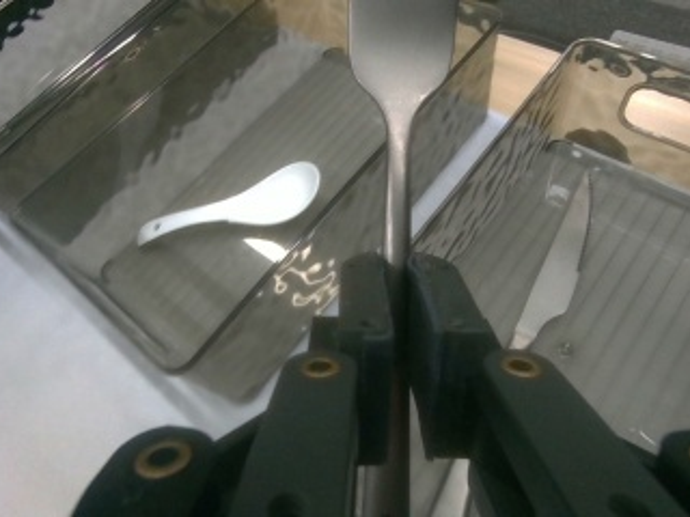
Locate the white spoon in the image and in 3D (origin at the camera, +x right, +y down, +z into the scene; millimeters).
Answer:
(229, 214), at (-75, -29, 307)

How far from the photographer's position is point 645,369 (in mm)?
233

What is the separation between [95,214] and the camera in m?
0.298

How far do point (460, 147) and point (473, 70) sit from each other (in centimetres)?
5.9

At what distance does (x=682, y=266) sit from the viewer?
254 mm

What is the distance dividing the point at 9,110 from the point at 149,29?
0.179 m

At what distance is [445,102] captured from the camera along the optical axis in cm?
26.2

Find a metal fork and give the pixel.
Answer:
(397, 65)

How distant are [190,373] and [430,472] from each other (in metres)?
0.125

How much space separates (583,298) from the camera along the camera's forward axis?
25.5 cm

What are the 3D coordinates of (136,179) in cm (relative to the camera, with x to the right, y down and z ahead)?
(-13.6, -5.2, 30.8)

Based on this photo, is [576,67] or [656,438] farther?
[576,67]

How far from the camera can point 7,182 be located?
0.956 ft

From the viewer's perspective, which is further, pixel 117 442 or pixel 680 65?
pixel 117 442

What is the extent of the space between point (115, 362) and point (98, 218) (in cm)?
9.2

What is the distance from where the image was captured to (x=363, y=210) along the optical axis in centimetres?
25.0

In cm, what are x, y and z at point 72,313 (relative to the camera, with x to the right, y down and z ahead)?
(-18.1, 3.7, 31.3)

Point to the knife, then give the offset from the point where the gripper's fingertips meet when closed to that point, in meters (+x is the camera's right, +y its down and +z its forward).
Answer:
(557, 268), offset (0.110, -0.001, 0.152)

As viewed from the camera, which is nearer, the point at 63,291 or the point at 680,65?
the point at 680,65

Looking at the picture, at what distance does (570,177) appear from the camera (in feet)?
0.957
